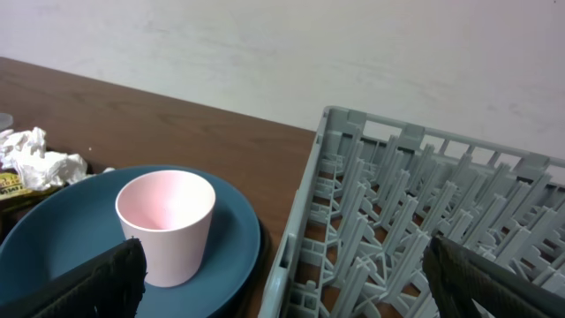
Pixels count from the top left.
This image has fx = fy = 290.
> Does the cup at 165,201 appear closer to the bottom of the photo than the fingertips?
no
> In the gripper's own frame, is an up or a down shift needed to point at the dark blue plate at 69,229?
down
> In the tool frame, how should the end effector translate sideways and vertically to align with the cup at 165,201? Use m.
0.108 meters left, 0.077 meters down
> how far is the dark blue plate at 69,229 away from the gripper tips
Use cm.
26.4 centimeters
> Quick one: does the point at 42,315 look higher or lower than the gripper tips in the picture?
lower
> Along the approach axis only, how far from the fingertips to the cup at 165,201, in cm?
15.3 centimeters
